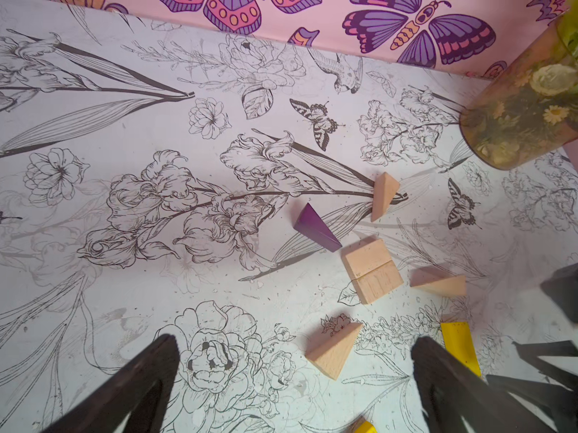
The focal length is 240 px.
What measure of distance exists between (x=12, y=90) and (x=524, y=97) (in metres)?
0.69

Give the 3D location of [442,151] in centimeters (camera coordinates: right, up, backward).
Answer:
(27.7, 11.0, -42.7)

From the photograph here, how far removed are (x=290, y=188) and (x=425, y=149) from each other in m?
0.26

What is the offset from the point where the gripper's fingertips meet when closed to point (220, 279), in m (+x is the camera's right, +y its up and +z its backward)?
(-0.077, -0.015, -0.173)

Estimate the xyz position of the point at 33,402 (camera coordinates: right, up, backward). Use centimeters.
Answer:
(-20.5, -14.1, -20.5)

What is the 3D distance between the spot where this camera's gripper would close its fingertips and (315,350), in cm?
18.4

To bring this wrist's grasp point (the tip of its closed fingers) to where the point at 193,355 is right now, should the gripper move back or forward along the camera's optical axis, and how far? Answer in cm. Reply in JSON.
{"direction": "forward", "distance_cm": 14.4}

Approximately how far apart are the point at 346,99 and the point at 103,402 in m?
0.45

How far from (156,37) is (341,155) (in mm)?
320

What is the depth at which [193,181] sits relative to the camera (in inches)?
11.80

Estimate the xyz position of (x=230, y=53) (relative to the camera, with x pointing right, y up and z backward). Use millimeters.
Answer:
(-92, 244, -387)

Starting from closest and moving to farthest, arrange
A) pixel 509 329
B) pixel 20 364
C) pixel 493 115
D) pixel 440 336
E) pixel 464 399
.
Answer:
pixel 464 399 → pixel 20 364 → pixel 440 336 → pixel 509 329 → pixel 493 115

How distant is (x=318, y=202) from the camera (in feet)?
1.09

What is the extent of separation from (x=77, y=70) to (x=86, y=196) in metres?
0.17

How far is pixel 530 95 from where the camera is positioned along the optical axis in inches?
13.90

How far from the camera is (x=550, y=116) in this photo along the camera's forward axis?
34.5 cm

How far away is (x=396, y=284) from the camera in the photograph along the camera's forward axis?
299mm

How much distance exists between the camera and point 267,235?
0.978ft

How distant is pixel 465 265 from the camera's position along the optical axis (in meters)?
0.35

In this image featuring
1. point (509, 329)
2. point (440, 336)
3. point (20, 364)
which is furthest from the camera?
point (509, 329)

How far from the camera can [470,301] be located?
33.2 cm

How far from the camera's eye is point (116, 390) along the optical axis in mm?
70

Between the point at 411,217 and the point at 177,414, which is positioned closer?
the point at 177,414

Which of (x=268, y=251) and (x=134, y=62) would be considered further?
(x=134, y=62)

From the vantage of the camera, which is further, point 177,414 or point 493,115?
point 493,115

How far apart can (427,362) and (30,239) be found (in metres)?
0.34

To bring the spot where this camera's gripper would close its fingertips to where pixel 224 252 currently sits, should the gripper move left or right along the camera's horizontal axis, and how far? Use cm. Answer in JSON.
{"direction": "left", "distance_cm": 7.7}
